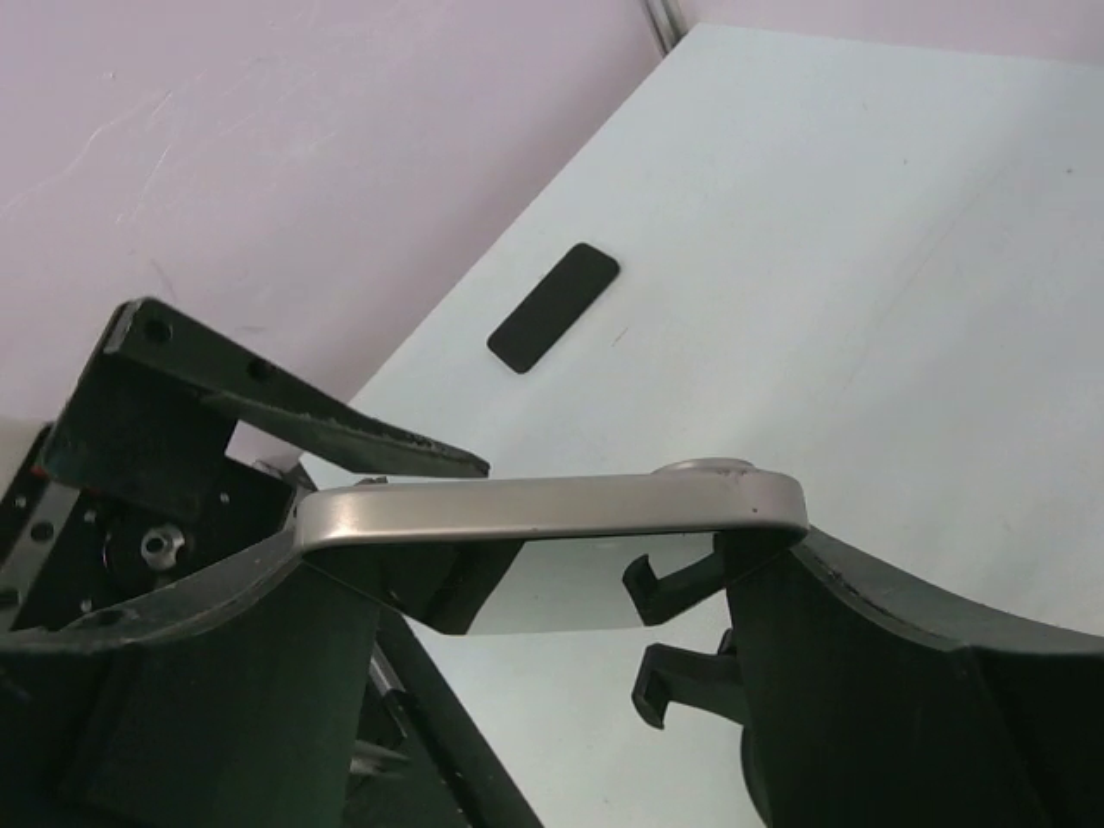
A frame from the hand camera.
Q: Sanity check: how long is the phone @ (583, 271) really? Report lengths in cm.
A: ~14.9 cm
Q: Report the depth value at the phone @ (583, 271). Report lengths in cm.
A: ~68.1 cm
